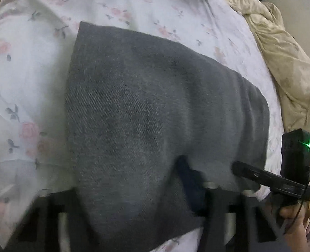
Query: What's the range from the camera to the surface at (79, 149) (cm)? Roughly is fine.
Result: 7 centimetres
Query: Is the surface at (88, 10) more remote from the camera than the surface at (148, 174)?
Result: yes
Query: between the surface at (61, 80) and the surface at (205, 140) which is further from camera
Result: the surface at (205, 140)
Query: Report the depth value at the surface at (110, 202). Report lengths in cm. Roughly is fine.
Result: 8 centimetres
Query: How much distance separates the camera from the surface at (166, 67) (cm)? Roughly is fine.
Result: 11 centimetres
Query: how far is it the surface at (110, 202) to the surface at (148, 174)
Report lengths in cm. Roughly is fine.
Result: 3 centimetres
